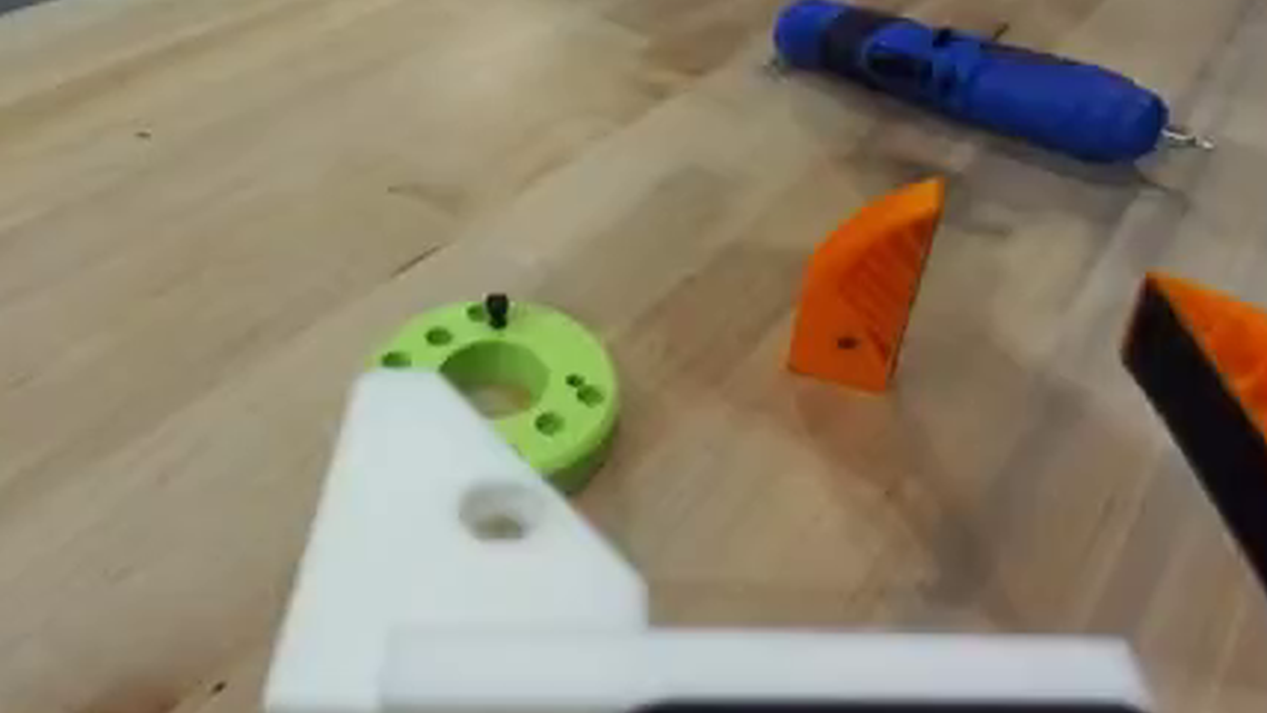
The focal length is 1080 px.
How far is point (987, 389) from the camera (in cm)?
42.2
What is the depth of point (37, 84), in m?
0.539
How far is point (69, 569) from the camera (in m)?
0.325
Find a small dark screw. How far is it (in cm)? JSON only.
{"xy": [492, 312], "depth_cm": 39.1}
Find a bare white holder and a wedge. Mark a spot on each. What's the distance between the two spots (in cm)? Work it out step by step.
Bare white holder: pixel (454, 569), depth ~ 10.2 cm
Wedge: pixel (865, 288), depth ~ 38.6 cm
Offset across the image ~ 10.0 cm
Depth offset = 38.6 - 10.2 = 28.4 cm
Distance = sqrt(offset across the image**2 + depth offset**2) = sqrt(10.0**2 + 28.4**2) = 30.1 cm
